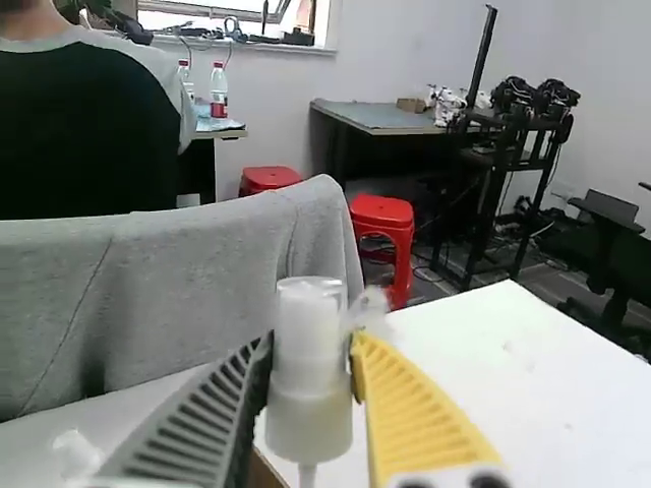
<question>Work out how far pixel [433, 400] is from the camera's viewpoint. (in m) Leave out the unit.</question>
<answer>0.095</answer>
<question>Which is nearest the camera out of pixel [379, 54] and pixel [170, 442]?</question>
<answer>pixel [170, 442]</answer>
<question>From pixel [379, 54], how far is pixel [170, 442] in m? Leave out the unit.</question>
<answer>2.763</answer>
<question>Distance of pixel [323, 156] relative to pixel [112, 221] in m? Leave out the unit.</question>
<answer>2.294</answer>
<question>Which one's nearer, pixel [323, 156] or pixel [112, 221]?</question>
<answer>pixel [112, 221]</answer>
